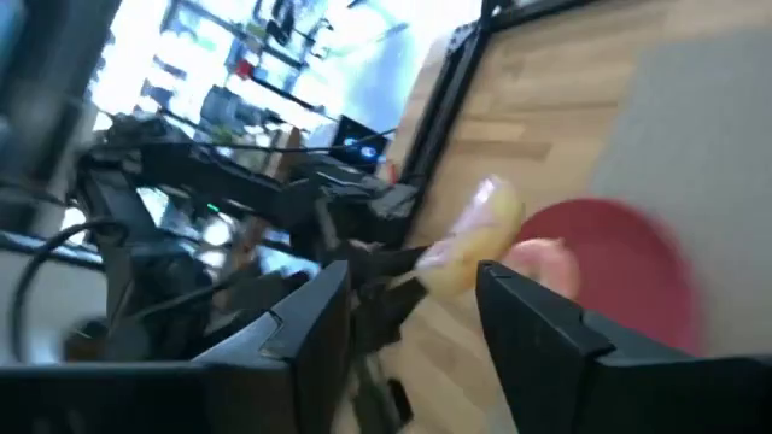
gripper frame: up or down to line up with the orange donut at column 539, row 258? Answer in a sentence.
The gripper should go down.
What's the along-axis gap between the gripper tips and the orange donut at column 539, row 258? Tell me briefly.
9.8 inches.
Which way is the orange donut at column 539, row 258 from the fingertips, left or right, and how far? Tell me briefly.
For the orange donut at column 539, row 258: 5.6 inches right.
